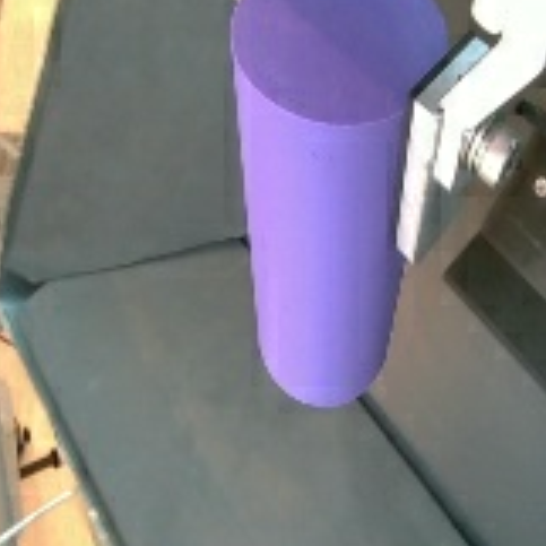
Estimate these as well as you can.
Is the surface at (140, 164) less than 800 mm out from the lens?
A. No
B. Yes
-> B
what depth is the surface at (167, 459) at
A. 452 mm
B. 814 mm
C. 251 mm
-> A
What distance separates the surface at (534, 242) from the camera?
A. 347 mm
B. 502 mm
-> A
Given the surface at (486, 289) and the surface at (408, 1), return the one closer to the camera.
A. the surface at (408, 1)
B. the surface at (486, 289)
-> A
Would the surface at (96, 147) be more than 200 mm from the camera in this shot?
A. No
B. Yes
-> B
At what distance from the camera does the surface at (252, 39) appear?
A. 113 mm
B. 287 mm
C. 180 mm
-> A
